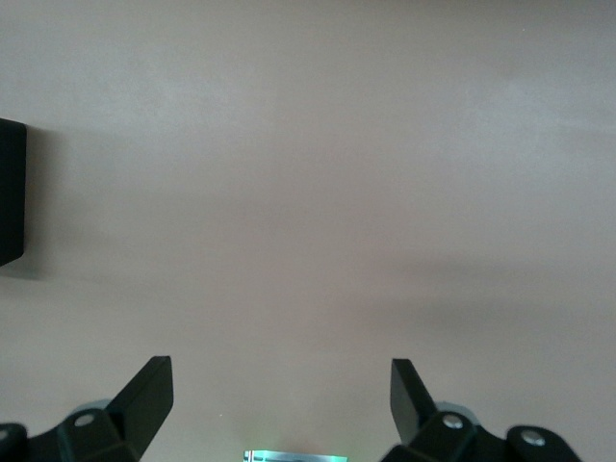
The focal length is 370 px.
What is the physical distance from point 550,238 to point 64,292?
82.0 cm

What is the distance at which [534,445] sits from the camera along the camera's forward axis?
9.3 centimetres

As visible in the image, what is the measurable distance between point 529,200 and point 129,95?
2.154 feet

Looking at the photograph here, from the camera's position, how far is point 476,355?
0.64 m

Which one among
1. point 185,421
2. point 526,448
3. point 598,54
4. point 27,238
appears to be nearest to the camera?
point 526,448

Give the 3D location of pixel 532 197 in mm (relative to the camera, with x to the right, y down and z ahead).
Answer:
(359, -56, 597)

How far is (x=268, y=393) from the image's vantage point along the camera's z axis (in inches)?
26.01

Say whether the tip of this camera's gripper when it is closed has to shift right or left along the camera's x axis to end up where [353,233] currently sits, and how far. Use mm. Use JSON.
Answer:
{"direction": "right", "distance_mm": 81}

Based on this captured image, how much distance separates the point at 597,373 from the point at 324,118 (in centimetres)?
64.5

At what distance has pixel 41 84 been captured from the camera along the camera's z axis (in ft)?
1.88

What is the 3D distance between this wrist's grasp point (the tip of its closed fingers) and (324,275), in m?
0.46

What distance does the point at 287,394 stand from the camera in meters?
0.66

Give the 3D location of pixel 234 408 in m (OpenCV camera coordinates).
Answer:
(-0.137, 0.317, 0.667)

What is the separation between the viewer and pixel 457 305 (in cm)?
62.9

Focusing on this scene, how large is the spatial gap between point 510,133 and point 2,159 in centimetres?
76.5

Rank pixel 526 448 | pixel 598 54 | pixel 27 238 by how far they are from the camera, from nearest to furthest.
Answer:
pixel 526 448 < pixel 598 54 < pixel 27 238

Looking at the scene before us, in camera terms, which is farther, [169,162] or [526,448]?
[169,162]

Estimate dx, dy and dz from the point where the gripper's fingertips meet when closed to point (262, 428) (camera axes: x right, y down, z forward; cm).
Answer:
(-7.7, 29.7, 50.9)

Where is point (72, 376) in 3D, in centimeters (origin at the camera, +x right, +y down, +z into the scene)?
(-42.5, 25.8, 65.9)

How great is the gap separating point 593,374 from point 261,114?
28.44 inches

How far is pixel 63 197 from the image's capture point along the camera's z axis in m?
0.60

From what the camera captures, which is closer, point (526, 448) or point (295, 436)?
point (526, 448)

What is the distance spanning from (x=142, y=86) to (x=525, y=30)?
586 millimetres

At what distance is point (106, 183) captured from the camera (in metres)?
0.60

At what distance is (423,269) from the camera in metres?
0.62

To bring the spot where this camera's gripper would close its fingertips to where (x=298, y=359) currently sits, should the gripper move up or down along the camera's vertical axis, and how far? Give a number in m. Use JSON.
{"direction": "down", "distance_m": 0.162}

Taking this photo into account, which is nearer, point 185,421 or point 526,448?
point 526,448
